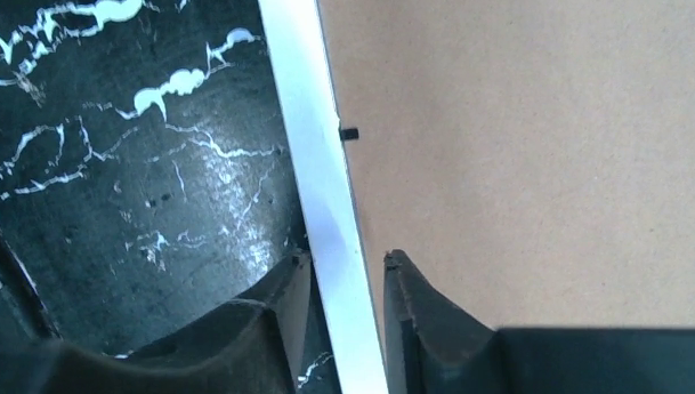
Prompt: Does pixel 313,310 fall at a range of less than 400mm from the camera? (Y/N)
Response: Y

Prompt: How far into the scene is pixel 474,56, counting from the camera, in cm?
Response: 17.5cm

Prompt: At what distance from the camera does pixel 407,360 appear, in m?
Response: 0.066m

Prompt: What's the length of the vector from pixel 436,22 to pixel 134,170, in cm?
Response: 12.7cm

